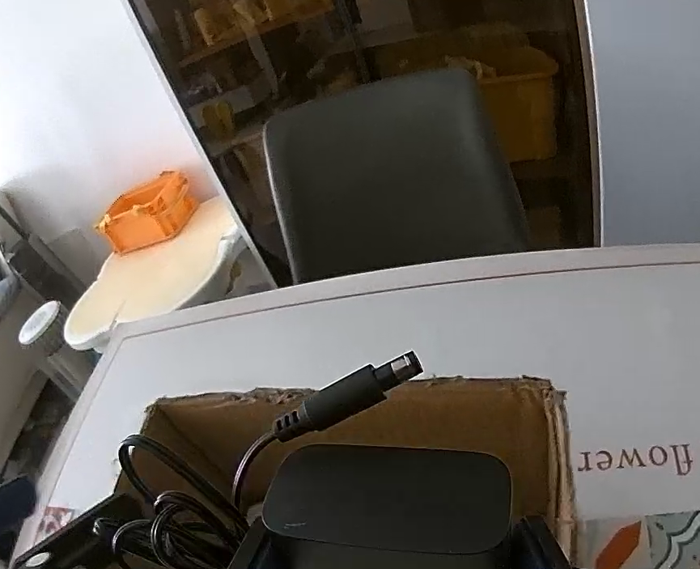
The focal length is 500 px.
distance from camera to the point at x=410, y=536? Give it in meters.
0.090 meters.

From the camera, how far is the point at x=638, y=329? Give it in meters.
0.387 meters.

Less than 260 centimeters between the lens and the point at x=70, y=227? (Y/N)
Y.

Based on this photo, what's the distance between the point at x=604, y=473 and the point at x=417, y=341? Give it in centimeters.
21.3 centimeters.

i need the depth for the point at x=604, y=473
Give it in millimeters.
301 millimeters.

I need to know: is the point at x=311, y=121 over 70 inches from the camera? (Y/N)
N.

